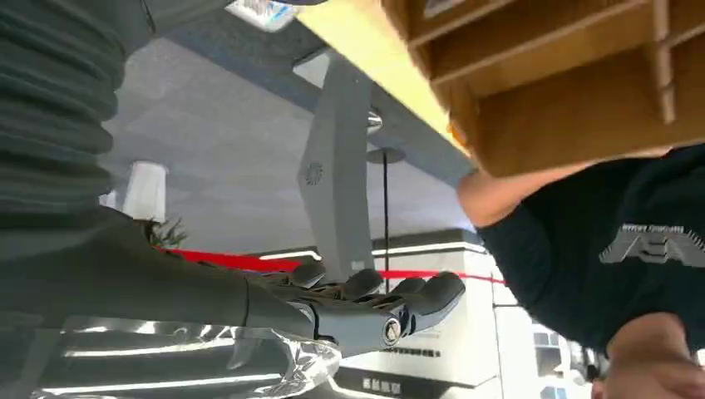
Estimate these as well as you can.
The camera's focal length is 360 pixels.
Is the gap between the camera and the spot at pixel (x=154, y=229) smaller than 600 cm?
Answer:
Yes
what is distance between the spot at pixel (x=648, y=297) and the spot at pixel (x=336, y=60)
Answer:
~129.2 cm
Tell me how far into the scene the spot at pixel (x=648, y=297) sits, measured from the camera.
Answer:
~67.2 cm
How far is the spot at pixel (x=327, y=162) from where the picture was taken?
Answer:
~138.9 cm
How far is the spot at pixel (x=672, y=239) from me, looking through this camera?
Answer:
~69.5 cm
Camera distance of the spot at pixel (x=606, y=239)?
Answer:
~70.5 cm
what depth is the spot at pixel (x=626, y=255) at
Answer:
~69.6 cm
